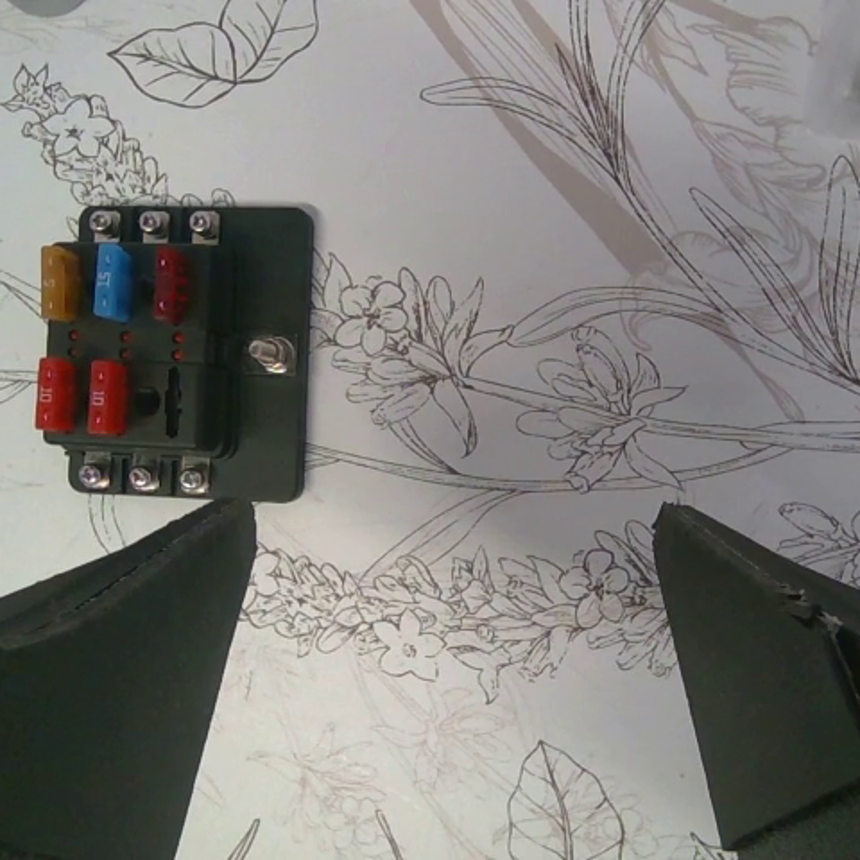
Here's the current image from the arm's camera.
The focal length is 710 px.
* **left or right the fuse box at [174, 305]:** Left
* **depth of the thin red fuse at [110, 375]:** 181mm
* **the thin red fuse at [110, 375] horizontal side vs hand:** Left
* **the yellow fuse at [58, 260] left-right relation to gripper:** Left
* **the blue fuse at [113, 264] offset from gripper (L/R):** Left 86mm
